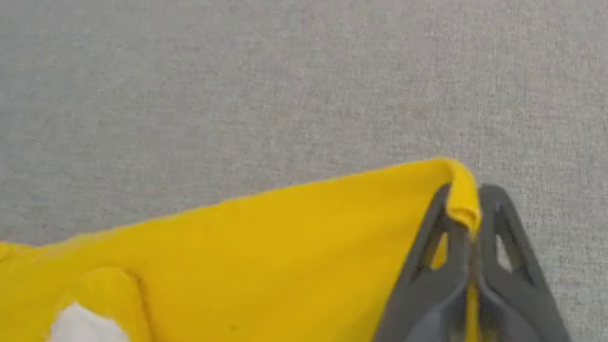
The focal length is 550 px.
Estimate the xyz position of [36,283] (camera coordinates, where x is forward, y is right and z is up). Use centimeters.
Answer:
(21.7, -8.9, -3.8)

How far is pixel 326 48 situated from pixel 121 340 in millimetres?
143

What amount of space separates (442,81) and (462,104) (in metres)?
0.016

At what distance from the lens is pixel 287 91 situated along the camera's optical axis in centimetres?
24.8

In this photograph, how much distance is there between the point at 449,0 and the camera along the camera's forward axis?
25.3cm

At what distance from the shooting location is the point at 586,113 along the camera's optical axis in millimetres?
201

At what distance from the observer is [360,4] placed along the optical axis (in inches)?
10.54

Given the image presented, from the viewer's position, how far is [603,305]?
164 millimetres

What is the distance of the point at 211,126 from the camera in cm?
24.9

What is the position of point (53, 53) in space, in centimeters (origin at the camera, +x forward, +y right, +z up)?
(30.3, -12.0, 5.8)

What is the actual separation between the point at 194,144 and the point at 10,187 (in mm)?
79

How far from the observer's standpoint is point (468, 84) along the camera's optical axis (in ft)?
0.734

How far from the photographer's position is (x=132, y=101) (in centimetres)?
27.0

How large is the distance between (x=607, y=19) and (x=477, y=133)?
0.290ft

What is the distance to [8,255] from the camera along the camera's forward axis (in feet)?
0.761

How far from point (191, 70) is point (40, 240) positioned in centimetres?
9.2

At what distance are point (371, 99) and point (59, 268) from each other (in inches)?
5.05

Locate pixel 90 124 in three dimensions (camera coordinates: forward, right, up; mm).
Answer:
(269, -91, 21)
